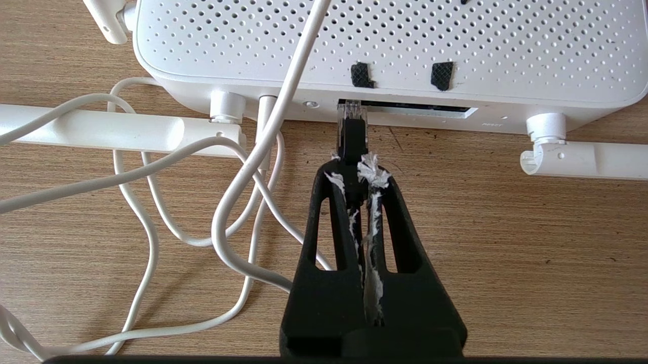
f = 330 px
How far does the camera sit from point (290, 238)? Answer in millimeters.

155 millimeters.

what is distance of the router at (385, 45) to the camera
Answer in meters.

0.130 meters.

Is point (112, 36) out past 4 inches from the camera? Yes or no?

Yes.

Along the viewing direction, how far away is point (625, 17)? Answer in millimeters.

132 millimeters.

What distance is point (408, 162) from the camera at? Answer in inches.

6.4 inches.

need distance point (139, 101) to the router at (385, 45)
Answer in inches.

4.9 inches.

